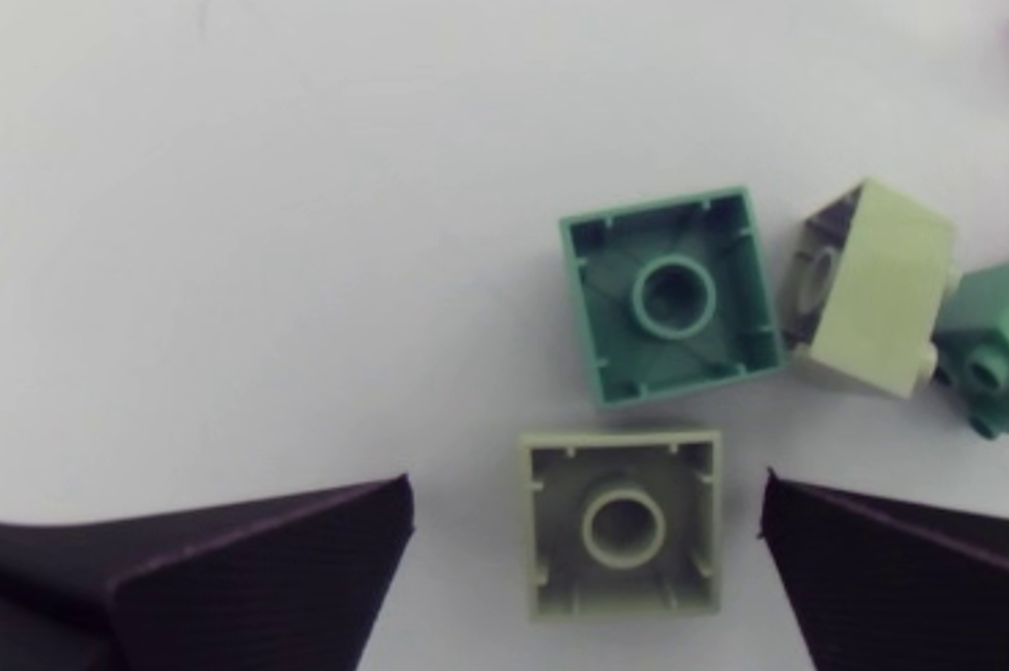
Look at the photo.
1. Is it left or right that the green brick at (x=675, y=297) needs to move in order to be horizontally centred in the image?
Left
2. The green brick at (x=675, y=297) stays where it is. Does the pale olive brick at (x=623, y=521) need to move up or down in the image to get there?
Up
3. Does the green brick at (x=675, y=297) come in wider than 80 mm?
Nope
